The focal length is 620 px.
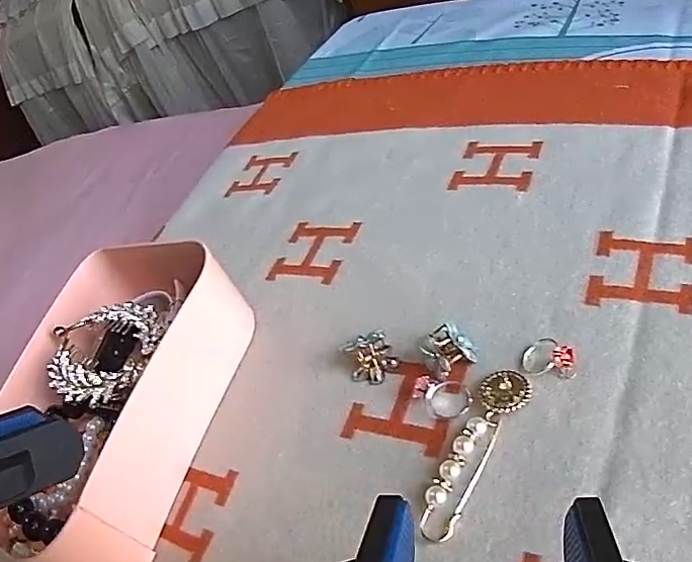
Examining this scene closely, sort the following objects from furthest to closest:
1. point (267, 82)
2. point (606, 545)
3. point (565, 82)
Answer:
point (267, 82), point (565, 82), point (606, 545)

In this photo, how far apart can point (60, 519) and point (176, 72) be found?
5.106 feet

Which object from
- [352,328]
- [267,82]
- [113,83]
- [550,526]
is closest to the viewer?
[550,526]

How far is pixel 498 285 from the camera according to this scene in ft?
0.868

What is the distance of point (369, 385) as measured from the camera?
0.845 feet

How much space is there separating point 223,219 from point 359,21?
11.57 inches

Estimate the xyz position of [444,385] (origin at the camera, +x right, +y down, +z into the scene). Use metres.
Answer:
(0.038, 0.041, 0.238)

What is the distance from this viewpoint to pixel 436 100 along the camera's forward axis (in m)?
0.400

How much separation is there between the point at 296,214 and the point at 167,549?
20.5 cm

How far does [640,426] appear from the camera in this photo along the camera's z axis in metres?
0.191

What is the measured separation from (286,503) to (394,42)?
0.404 meters

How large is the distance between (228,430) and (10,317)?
2.232ft

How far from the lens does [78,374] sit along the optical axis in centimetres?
29.7

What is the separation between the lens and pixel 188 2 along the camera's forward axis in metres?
1.425

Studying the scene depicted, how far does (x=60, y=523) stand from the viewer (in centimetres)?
26.4

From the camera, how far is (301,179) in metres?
0.400

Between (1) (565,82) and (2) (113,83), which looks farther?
(2) (113,83)

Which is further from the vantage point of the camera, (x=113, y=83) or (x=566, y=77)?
(x=113, y=83)

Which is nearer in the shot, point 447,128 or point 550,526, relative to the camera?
point 550,526

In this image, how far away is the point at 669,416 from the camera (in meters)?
0.188

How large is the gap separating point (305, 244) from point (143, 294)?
11.0 centimetres

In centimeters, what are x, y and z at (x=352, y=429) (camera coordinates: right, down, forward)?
(0.2, 5.9, 24.6)

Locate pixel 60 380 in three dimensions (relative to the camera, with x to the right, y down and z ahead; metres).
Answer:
(-0.154, 0.046, 0.302)
